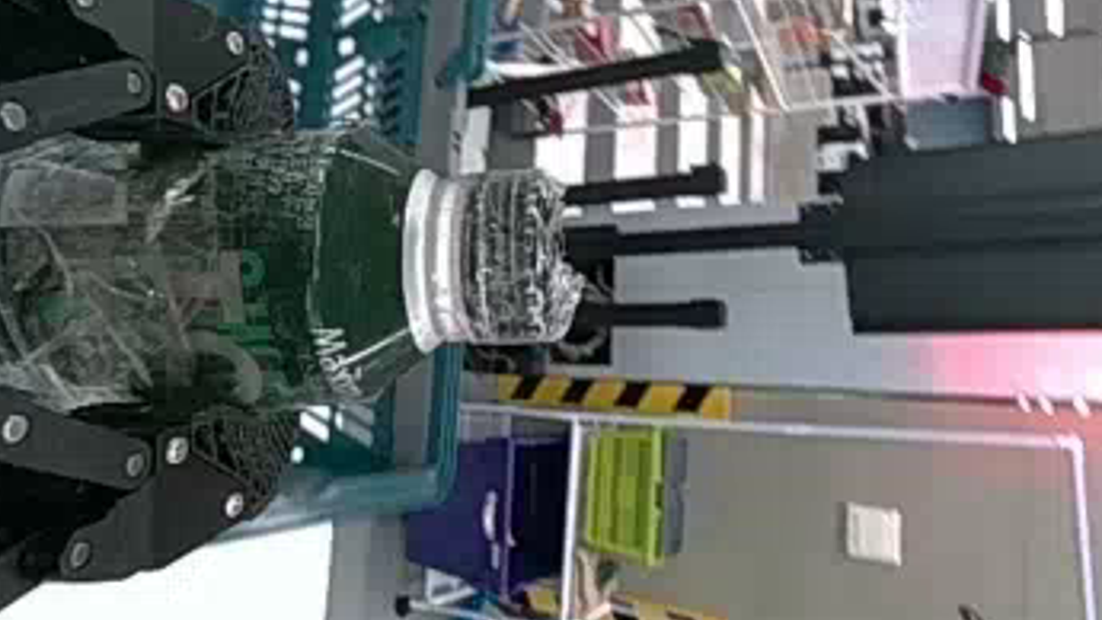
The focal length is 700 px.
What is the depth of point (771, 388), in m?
1.97
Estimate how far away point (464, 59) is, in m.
0.44
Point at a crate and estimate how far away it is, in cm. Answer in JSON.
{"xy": [637, 458], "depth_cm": 178.5}
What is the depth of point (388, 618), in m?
1.82
